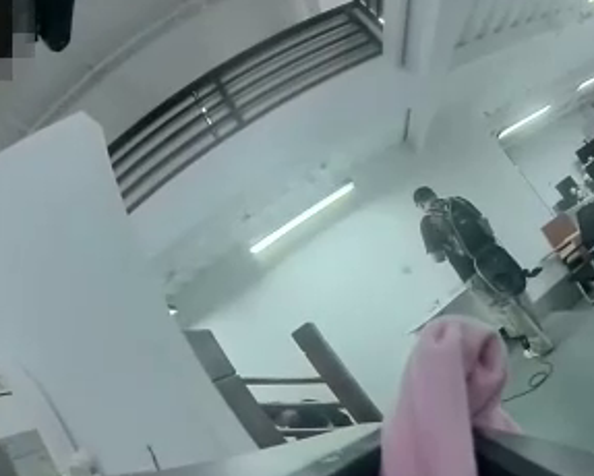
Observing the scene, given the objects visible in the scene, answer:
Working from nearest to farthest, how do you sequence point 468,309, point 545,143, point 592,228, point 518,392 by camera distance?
point 518,392 → point 592,228 → point 468,309 → point 545,143

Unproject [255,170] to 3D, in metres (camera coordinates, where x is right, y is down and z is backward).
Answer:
(-0.366, -0.576, -2.872)

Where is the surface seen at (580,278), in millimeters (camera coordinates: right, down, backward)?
(2746, 362, -2229)

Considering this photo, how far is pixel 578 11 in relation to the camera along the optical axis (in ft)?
7.622

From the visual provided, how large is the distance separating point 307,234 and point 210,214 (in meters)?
1.252

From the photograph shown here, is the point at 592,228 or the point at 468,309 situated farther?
the point at 468,309

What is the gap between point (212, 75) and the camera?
3.207 meters

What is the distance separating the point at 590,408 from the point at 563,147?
5685mm

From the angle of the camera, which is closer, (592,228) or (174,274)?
(592,228)

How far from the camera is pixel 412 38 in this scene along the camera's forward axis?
7.149 ft

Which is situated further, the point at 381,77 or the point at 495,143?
the point at 495,143

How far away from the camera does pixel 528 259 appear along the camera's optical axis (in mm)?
3062

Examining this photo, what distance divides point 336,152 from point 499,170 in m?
2.156

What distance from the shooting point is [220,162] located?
281.5 cm

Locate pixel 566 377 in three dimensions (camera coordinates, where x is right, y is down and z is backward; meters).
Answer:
(1.626, 0.900, -1.356)

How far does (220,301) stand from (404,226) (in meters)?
2.363

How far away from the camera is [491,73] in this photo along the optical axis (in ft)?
10.430

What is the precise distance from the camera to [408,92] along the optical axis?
267.8cm

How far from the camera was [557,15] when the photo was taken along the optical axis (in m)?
2.385

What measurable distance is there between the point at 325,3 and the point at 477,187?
145.59 inches

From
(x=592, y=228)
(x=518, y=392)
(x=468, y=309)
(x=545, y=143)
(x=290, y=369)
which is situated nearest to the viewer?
(x=518, y=392)

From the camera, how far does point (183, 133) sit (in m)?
3.115

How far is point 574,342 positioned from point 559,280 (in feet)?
5.019
